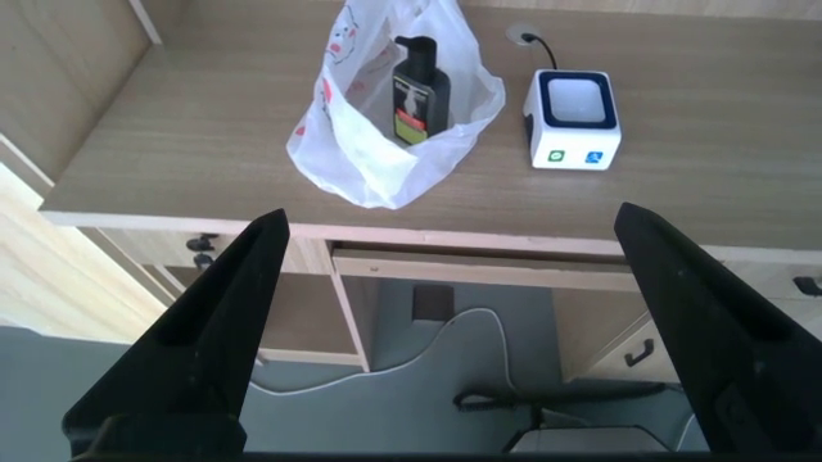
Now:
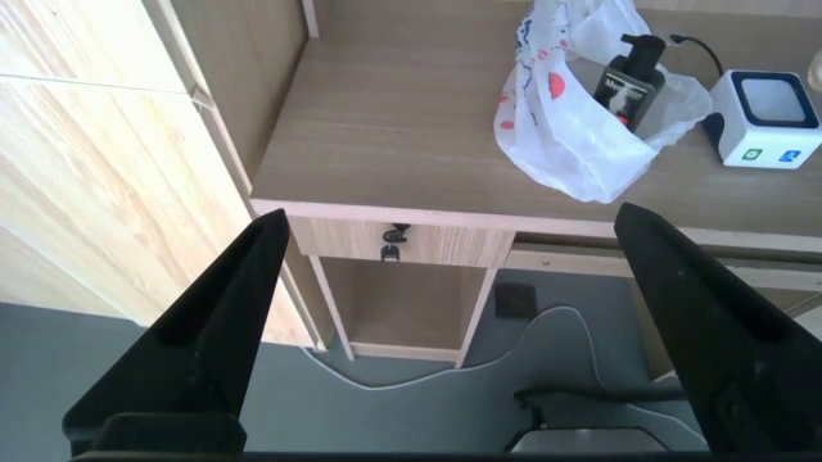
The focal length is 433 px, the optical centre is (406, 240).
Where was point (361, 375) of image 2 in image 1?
[267, 380]
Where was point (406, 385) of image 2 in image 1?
[314, 390]
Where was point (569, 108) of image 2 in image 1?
[338, 114]
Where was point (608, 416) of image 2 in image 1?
[514, 418]
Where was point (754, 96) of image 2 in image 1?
[560, 97]
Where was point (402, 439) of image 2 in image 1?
[304, 444]
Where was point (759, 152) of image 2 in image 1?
[562, 153]
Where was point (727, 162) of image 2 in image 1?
[535, 164]
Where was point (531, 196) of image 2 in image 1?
[320, 204]
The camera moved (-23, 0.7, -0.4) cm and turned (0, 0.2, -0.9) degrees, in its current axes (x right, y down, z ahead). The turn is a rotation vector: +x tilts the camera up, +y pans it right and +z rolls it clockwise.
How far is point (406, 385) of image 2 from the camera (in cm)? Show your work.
In image 1: (314, 390)
Lens distortion: small
Corrected for the turn = (314, 390) rotated by (0, -0.2, 0.9) degrees = (310, 389)
Disparity in x = 310 − 406 = -96 px
Pixels from centre = 310 − 406 = -96 px
Depth = (focal length × move right − pixels from centre × move ahead) / disparity = (433 × (-23) − (-96) × (-0.4)) / (-96) = (-9959 − 38.4) / (-96) = -9997.4 / (-96) = 104.1 cm
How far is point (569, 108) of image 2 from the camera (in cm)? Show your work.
In image 1: (338, 114)
Lens distortion: small
Corrected for the turn = (338, 114) rotated by (0, -0.2, 0.9) degrees = (338, 113)
Disparity in x = 338 − 569 = -231 px
Pixels from centre = 338 − 406 = -68 px
Depth = (focal length × move right − pixels from centre × move ahead) / disparity = (433 × (-23) − (-68) × (-0.4)) / (-231) = (-9959 − 27.2) / (-231) = -9986.2 / (-231) = 43.2 cm
